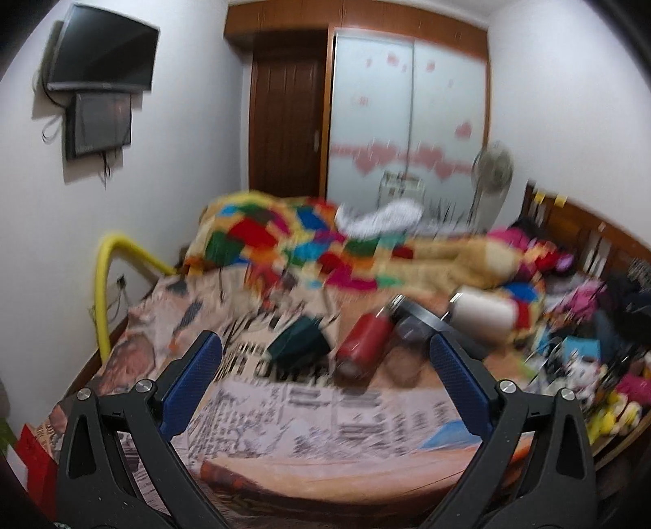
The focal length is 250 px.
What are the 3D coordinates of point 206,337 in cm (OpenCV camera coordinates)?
(-5.3, 3.4, 9.9)

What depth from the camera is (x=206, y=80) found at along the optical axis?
152.6 centimetres

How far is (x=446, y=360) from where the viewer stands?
0.308 feet

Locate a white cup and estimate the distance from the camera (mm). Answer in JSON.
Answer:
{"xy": [480, 311], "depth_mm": 386}

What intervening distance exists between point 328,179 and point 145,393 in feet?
7.44

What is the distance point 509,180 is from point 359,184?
1333 millimetres

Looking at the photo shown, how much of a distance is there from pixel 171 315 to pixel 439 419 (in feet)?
2.03

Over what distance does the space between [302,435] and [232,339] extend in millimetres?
272

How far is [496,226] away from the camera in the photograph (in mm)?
1829

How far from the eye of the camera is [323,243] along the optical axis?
94.4 cm

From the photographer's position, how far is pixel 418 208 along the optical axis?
1.21 meters

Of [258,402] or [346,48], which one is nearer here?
[258,402]

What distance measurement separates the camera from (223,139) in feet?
7.06

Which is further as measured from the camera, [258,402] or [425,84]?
[425,84]

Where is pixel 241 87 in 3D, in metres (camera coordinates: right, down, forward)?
(-0.973, -2.000, 2.238)

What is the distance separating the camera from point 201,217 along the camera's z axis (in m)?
1.08

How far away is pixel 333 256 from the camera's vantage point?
846 mm

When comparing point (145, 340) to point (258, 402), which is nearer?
point (258, 402)

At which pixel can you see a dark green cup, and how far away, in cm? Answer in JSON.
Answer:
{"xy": [299, 344], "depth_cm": 35.2}

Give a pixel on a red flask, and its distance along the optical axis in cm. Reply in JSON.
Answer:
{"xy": [362, 342], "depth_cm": 35.0}
